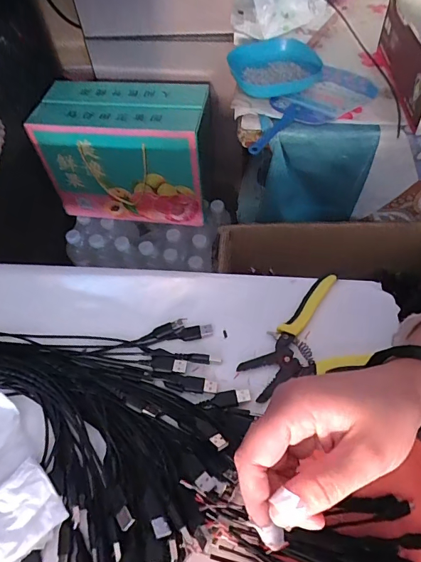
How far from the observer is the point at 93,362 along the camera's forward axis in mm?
397

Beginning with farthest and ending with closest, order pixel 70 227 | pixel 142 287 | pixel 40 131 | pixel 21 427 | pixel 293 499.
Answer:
pixel 70 227 > pixel 40 131 > pixel 142 287 > pixel 21 427 > pixel 293 499

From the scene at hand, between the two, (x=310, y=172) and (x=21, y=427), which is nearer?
(x=21, y=427)

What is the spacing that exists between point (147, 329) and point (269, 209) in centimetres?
40.5

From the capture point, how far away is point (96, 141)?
2.392ft

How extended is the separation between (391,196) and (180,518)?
57.1cm

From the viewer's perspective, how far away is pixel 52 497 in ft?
1.046

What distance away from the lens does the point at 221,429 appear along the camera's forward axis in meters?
0.335

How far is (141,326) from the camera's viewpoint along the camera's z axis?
1.443 feet

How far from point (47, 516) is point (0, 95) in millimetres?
655

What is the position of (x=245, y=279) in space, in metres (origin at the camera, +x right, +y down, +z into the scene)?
(0.041, -0.002, 0.459)

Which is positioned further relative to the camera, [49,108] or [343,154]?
[49,108]

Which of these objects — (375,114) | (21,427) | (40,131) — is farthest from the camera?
(40,131)

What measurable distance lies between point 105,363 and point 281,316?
18.6 centimetres

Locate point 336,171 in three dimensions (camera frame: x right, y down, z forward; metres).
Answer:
(0.200, -0.174, 0.630)

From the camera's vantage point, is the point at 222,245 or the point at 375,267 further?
the point at 375,267

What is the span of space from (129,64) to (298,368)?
69.2 cm

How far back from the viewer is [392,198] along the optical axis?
65.4 cm

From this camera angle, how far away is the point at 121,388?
0.372 metres

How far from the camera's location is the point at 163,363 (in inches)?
15.44

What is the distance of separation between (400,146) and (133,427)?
0.511 m

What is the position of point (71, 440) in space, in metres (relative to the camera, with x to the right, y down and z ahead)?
(-0.122, 0.141, 0.350)

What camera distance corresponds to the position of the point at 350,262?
2.558 ft
